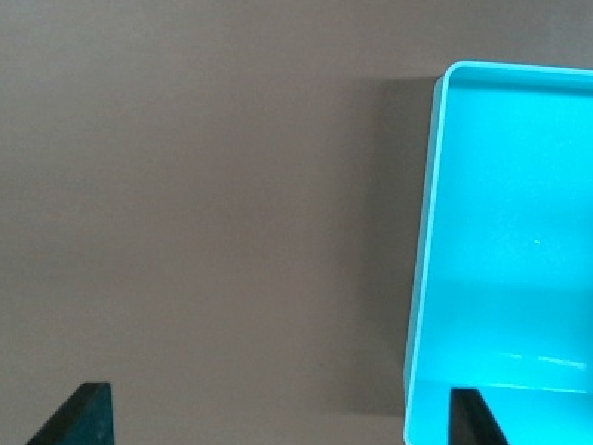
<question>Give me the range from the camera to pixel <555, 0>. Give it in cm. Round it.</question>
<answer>About 48 centimetres.</answer>
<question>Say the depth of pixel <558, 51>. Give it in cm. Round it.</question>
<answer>About 49 centimetres.</answer>
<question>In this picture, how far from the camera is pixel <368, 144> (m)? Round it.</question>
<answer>About 0.53 metres.</answer>
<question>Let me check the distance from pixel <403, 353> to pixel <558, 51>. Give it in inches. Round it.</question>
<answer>About 13 inches.</answer>
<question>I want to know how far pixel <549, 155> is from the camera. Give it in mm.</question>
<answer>About 515 millimetres.</answer>
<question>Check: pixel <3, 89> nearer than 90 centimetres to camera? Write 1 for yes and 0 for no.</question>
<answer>1</answer>
